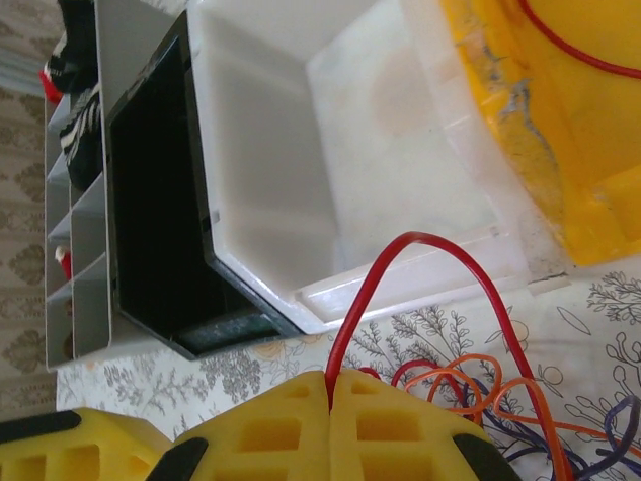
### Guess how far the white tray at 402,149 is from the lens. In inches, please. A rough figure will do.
8

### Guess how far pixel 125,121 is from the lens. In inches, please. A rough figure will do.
11

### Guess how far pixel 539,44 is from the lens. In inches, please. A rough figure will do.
6

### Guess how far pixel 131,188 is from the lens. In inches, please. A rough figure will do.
11

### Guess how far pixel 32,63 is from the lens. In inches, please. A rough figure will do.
26

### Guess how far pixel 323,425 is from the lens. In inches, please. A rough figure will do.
3

